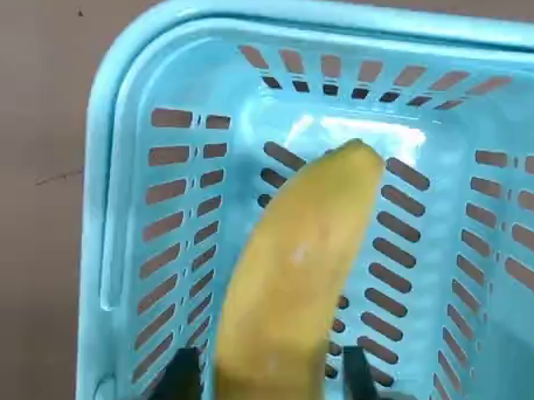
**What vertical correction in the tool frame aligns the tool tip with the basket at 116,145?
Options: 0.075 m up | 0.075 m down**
0.075 m up

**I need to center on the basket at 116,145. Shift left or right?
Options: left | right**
left

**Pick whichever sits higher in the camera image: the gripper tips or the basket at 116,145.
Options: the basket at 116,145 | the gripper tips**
the basket at 116,145

